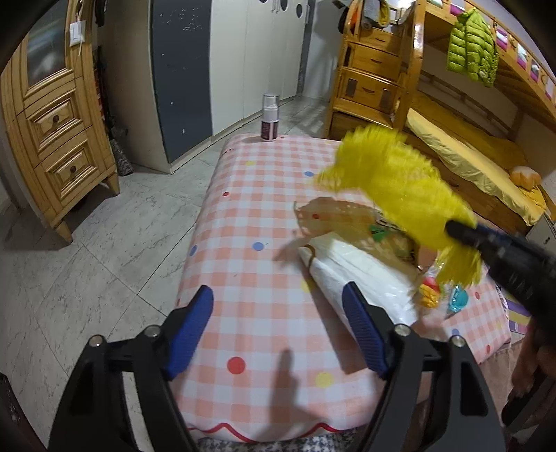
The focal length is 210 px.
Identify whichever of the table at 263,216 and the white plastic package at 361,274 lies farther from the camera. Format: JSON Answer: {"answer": "table"}
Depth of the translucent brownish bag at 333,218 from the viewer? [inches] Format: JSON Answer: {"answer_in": 10.4}
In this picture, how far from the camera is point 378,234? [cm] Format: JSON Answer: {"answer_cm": 25.1}
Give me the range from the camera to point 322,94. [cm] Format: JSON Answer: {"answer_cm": 226.3}
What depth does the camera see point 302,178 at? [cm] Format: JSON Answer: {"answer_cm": 31.9}
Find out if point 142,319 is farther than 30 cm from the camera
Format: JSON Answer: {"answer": true}
